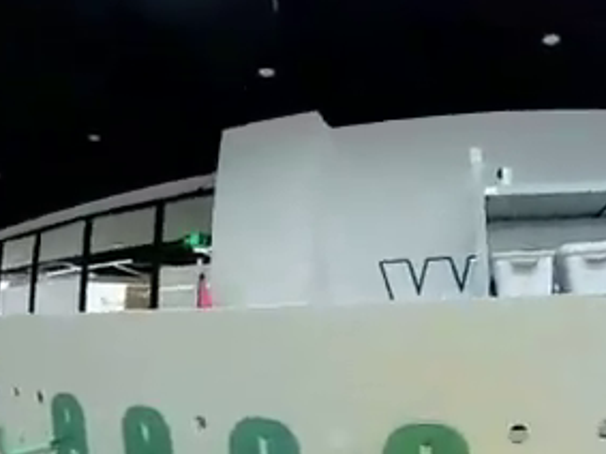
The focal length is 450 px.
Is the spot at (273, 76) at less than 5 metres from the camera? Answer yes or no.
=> Yes
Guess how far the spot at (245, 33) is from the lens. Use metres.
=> The camera sees the spot at (245, 33) at a depth of 2.37 metres.
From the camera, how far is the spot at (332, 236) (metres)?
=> The spot at (332, 236) has a depth from the camera of 2.83 metres.
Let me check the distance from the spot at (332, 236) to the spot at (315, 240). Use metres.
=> The distance of the spot at (332, 236) from the spot at (315, 240) is about 0.12 metres.
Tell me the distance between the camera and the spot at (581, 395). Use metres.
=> The camera is separated from the spot at (581, 395) by 0.10 metres.
